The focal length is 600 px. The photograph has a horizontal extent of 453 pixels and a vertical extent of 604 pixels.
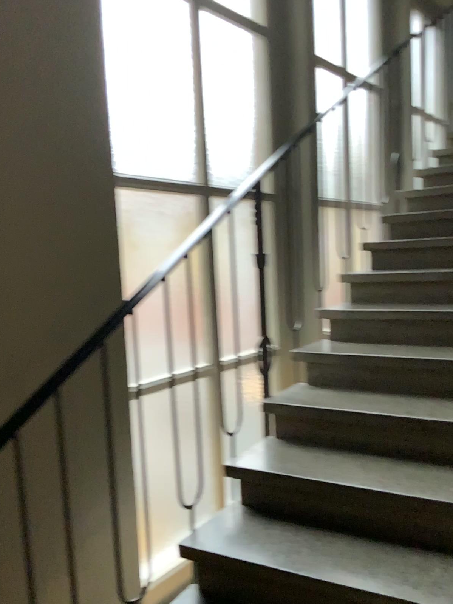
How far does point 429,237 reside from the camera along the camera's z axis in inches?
132

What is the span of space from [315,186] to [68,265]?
1649 millimetres

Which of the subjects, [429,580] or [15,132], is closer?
[429,580]

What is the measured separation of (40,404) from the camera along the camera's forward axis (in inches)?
70.3

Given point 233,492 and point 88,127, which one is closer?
point 88,127

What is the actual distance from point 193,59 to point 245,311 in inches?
50.5

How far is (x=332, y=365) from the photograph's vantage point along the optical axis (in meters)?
2.60

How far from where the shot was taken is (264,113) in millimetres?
3391

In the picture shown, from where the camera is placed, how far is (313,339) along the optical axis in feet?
10.0

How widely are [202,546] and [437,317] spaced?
1.51 meters

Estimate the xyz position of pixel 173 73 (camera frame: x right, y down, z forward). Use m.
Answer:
(-0.24, -1.06, 2.81)

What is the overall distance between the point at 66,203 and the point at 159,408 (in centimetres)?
72

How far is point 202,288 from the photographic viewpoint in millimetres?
2174

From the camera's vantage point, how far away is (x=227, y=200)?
2675 millimetres

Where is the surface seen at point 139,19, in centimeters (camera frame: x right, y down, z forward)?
(-37, -120, 258)

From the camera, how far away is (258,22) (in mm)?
3269

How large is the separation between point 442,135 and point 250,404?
9.20 ft

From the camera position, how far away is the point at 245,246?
129 inches

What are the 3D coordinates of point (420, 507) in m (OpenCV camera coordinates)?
(0.60, 0.63, 1.82)

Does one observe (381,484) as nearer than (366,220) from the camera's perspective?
Yes

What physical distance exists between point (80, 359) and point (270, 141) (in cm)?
214

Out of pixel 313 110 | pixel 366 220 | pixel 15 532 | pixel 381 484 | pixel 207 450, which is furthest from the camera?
pixel 366 220

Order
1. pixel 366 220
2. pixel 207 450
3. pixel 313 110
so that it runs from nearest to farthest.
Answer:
pixel 207 450 < pixel 313 110 < pixel 366 220
